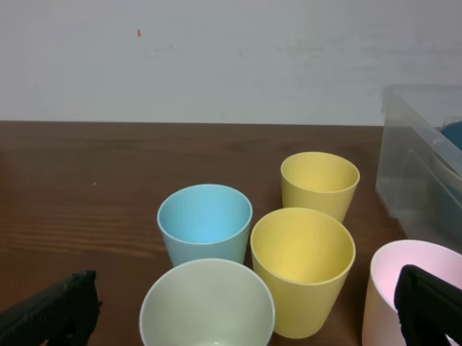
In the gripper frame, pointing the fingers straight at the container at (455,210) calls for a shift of 17.0 centimetres to the right and 6.2 centimetres down.
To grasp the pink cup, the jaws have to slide right.
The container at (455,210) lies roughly 22.6 centimetres from the fingertips.
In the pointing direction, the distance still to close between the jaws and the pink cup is 10.5 centimetres.
